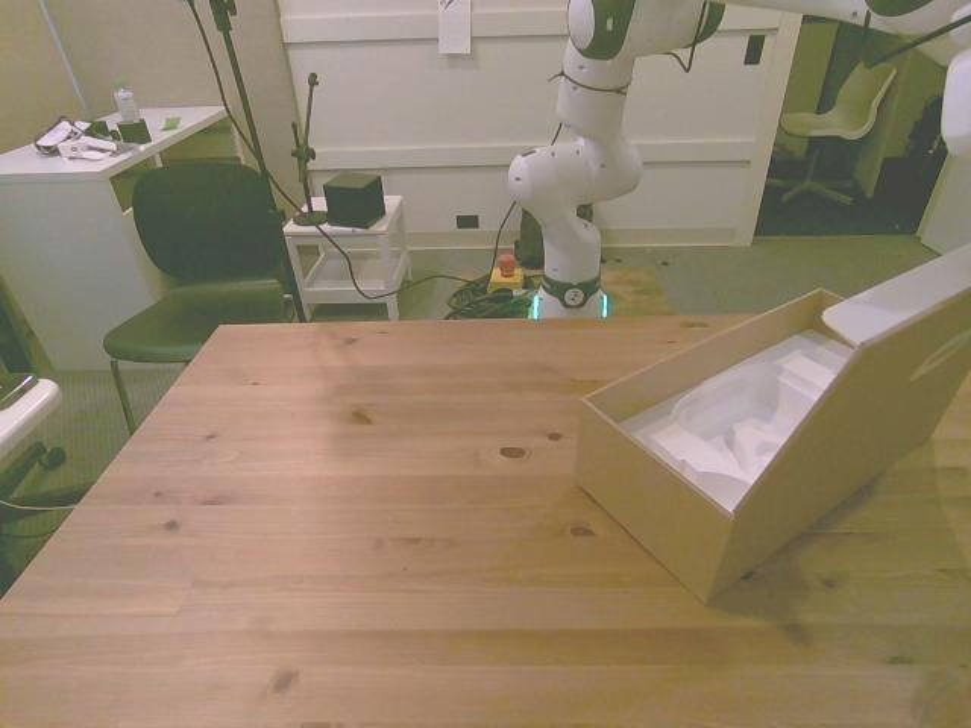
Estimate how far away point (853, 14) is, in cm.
60.3
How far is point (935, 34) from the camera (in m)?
0.472
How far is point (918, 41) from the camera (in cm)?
49.1
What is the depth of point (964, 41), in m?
0.394
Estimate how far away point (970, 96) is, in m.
0.373
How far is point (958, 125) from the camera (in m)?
0.378
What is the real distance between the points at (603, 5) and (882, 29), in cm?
30.5
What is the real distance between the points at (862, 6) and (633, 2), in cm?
24.7
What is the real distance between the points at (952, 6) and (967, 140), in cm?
14.9
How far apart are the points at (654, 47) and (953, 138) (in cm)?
50.2
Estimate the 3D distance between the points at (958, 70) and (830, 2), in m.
0.293
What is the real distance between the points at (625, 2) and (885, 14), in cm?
33.0
